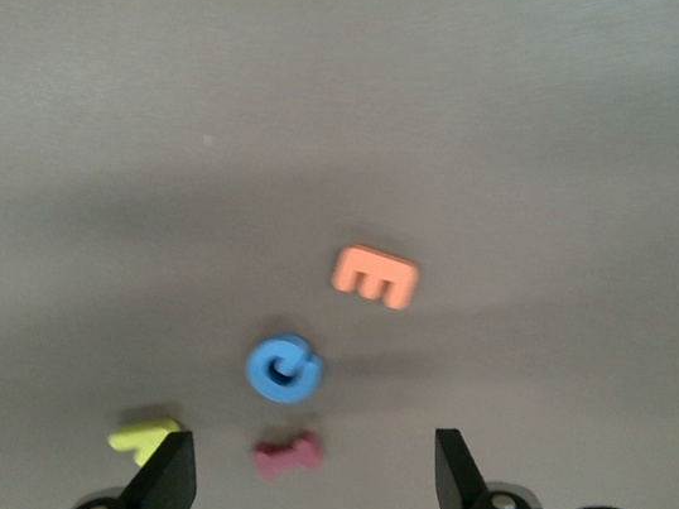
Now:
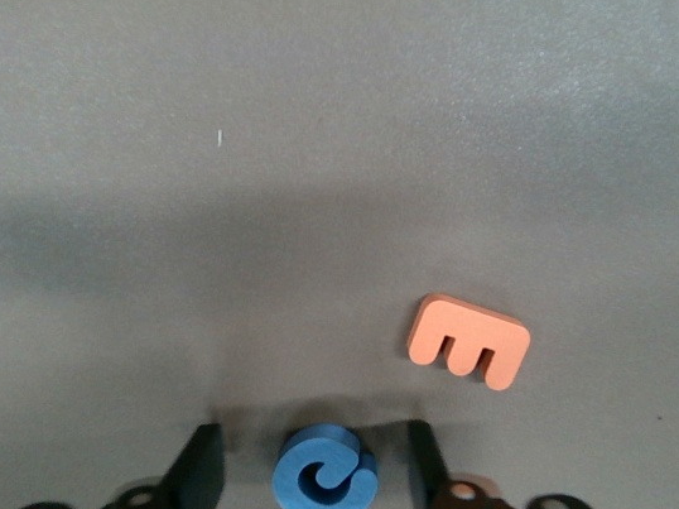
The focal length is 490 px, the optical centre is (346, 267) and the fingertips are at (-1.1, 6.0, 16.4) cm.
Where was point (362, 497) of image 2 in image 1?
[311, 382]
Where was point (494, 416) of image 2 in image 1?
[394, 327]
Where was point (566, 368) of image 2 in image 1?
[445, 294]
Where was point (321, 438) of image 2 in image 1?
[280, 341]
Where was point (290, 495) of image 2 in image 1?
[260, 380]
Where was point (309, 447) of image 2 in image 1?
[272, 348]
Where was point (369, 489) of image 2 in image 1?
[315, 377]
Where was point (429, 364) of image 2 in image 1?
[348, 291]
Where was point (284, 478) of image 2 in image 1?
[255, 368]
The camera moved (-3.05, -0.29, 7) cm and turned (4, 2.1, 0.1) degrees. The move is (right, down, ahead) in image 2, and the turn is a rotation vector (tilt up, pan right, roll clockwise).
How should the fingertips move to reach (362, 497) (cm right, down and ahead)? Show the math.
Match in image 1: (311, 382)
Lens distortion: small
With the camera's turn undone = (311, 382) rotated by (-4, -2.1, -0.1) degrees = (292, 419)
Shift in y = 419 - 497 = -78 px
Pixels from centre = 419 - 267 = 152 px
Depth = (focal length · move down - pixels from centre · move ahead) / shift = (490 · (-0.29) - 152 · 7) / (-78) = (-142.1 - 1064) / (-78) = -1206.1 / (-78) = 15.5 cm
Right of the camera = (x - centre x) · depth / focal length = (362 - 346) · 15.5 / 490 = 0.5 cm
Down from the camera = (y - centre y) · depth / focal length = (497 - 267) · 15.5 / 490 = 7.3 cm
From the fingertips = (right, down, depth) - fingertips = (0.5, 7.3, 15.5) - (-1.1, 6.0, 16.4) = (1.6, 1.3, -0.9) cm
Between the fingers? maybe
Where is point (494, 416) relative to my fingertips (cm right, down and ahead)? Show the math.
Match in image 1: (394, 327)
Lens distortion: small
With the camera's turn undone = (394, 327) rotated by (-4, -2.1, -0.1) degrees = (376, 362)
Shift in x = 376 - 494 = -118 px
Pixels from centre = 376 - 346 = 30 px
Depth = (focal length · move right - pixels from centre · move ahead) / shift = (490 · (-3.05) - 30 · 7) / (-118) = (-1494.5 - 210) / (-118) = -1704.5 / (-118) = 14.4 cm
Right of the camera = (x - centre x) · depth / focal length = (494 - 346) · 14.4 / 490 = 4.3 cm
Down from the camera = (y - centre y) · depth / focal length = (416 - 267) · 14.4 / 490 = 4.4 cm
From the fingertips = (right, down, depth) - fingertips = (4.3, 4.4, 14.4) - (-1.1, 6.0, 16.4) = (5.4, -1.6, -2.0) cm
Between the fingers? no
